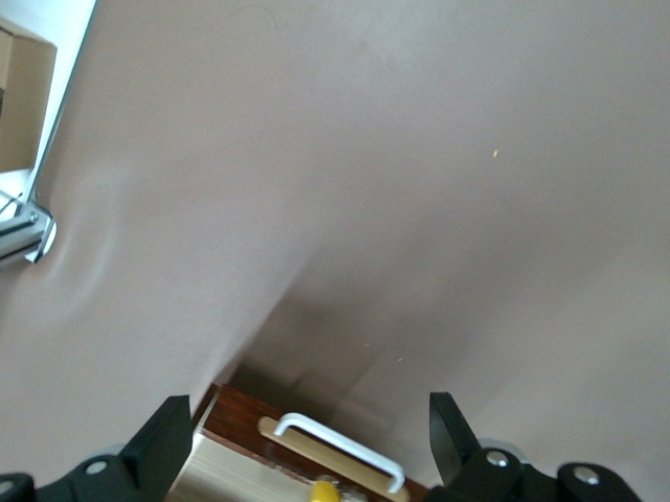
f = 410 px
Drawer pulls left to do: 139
Input: What is the distance between the spot at x=255, y=311 and the handle seen at x=336, y=441, measured point to point? A rough figure will do.
Output: 0.21 meters
Input: What's the as-the-crow-flies distance from the spot at x=195, y=61 to the spot at x=620, y=436? A rough figure will do.
Output: 0.80 meters
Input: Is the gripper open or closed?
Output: It is open
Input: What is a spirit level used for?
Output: It is used to check whether a surface is perfectly horizontal or vertical.
Input: What distance separates the handle seen at x=336, y=441 from the camera? A rough figure will do.
Output: 0.47 meters
Input: distance from camera to the spot at x=549, y=183? A rough figure will do.
Output: 0.49 meters
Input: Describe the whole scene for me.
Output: The camera looks down at a plain greyish-beige floor, with two black gripper fingers coming in from the bottom corners. Between them is a brown wooden piece with a curved white handle on it, and a bit of something yellow beside it. In the upper left corner there is a pale surface with a tan box-like object and a metal part below it.
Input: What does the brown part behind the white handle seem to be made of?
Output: Dark reddish-brown wood
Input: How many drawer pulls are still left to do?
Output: There are 139 drawer pulls left to do.
